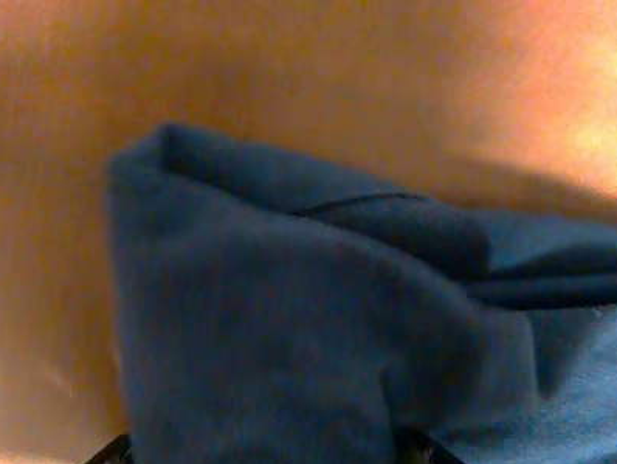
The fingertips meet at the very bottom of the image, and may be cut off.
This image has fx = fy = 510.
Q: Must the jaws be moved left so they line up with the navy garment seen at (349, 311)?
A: no
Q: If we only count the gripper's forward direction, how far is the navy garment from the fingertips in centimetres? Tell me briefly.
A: Something like 0.7 cm.
